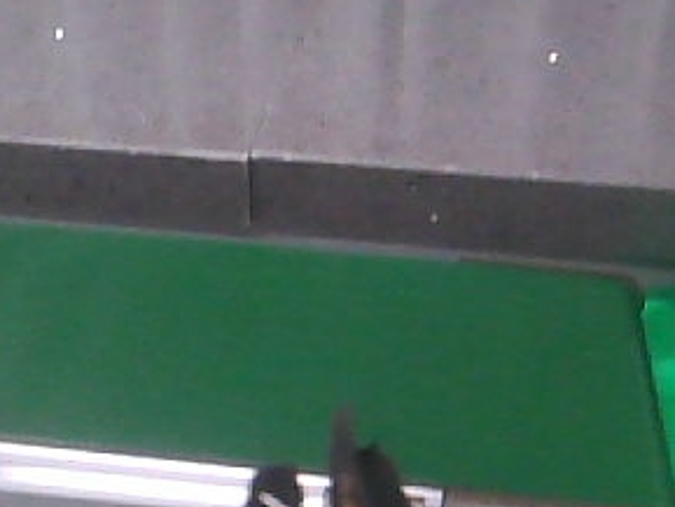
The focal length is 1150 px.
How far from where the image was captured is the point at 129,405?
42.1 centimetres

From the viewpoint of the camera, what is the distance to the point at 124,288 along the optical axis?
486 mm

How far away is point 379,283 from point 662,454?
0.462 ft

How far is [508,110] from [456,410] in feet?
0.758

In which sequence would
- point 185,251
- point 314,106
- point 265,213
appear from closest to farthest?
1. point 185,251
2. point 265,213
3. point 314,106

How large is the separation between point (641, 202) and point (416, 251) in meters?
0.108

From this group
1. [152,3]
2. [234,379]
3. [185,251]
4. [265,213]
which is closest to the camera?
[234,379]

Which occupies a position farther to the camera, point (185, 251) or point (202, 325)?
point (185, 251)

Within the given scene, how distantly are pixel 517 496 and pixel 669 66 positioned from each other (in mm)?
369

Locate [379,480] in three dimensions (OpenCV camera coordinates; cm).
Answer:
(0.4, 2.1, 11.0)

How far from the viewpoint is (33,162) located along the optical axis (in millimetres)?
561

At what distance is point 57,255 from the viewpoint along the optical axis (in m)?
0.508

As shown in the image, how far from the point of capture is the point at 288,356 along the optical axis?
45.1 centimetres

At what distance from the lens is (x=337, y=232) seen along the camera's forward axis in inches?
22.28

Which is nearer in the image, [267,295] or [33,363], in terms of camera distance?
[33,363]

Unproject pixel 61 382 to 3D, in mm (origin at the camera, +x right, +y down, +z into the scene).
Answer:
(-104, 48, 430)

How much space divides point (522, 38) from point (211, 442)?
39.9 cm

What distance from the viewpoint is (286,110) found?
1.969ft

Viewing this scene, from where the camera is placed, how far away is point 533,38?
0.713 m

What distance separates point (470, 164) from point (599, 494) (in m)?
0.204

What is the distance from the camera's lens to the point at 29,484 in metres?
0.406

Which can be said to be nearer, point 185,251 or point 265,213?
point 185,251

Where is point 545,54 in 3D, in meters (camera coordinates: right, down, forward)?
(0.124, -0.118, 0.688)
